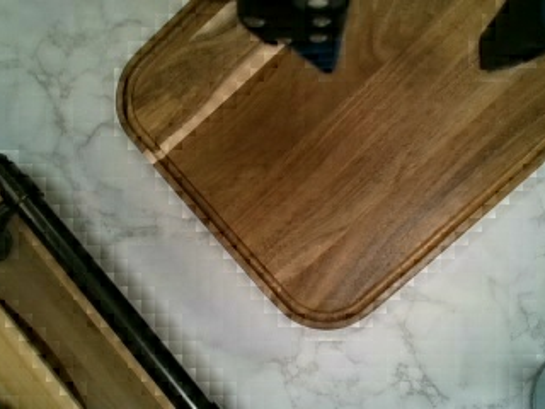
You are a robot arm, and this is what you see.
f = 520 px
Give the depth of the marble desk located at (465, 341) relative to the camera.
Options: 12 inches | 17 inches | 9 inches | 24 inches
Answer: 17 inches
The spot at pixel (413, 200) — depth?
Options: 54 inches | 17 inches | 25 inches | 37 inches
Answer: 17 inches
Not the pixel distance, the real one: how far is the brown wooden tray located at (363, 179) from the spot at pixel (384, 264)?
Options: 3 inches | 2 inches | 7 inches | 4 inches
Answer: 3 inches
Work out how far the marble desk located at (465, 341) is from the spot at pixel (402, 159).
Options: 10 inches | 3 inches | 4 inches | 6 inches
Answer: 6 inches
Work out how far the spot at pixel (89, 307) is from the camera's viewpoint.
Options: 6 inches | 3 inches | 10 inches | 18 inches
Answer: 18 inches
